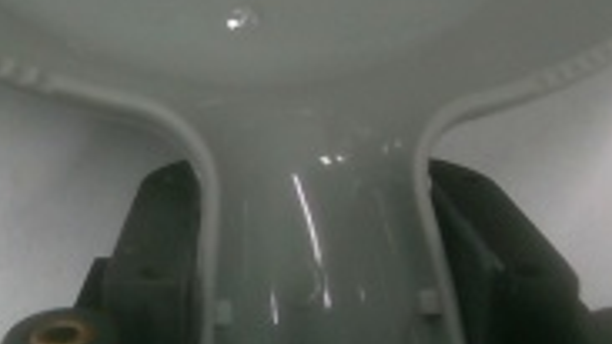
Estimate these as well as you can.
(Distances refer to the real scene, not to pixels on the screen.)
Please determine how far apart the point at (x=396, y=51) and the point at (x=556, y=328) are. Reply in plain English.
roughly 6.5 cm
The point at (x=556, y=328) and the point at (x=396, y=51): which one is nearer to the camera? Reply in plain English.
Looks like the point at (x=556, y=328).
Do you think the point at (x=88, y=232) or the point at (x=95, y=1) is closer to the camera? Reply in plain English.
Going with the point at (x=88, y=232).
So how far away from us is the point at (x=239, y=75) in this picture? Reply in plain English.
11.9 cm or so.
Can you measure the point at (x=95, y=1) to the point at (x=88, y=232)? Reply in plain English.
The distance is about 4.3 cm.
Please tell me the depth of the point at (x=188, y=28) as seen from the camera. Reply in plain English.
Close to 12.1 cm.
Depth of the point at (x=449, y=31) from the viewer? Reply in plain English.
Maybe 13.2 cm.
